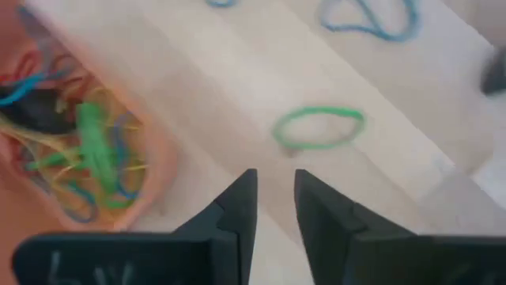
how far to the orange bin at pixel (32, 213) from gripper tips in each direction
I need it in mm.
left 190 mm, down 73 mm and forward 78 mm

